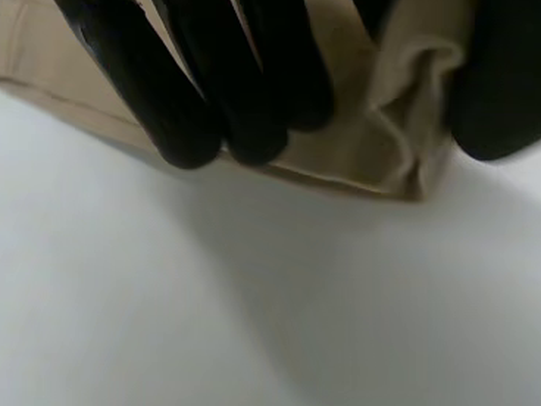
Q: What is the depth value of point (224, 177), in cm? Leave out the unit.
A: 19.9
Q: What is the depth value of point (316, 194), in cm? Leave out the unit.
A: 18.6
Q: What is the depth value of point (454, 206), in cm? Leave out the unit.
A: 17.2
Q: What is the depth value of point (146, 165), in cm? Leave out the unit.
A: 20.9
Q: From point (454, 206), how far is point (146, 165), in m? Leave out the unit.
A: 0.107
